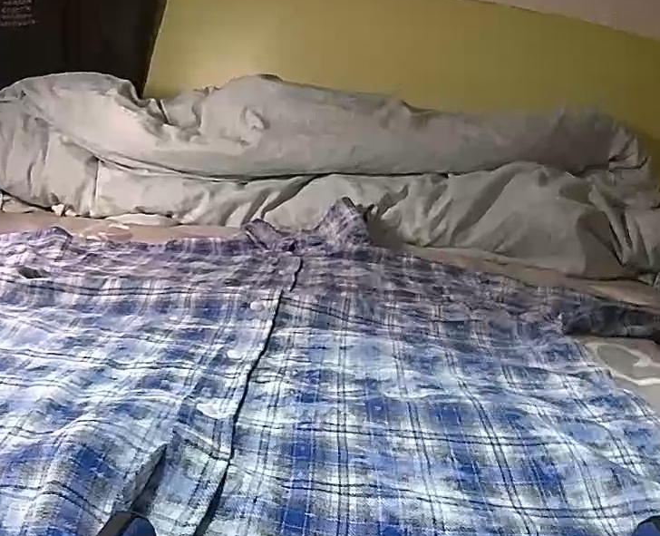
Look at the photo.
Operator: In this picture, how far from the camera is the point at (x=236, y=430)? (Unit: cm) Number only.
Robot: 29.4
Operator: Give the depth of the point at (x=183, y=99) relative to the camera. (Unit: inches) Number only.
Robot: 40.2
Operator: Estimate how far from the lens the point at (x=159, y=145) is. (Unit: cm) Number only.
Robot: 91.2
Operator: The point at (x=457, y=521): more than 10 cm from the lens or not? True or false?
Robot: true
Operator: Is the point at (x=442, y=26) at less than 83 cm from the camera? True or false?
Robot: false
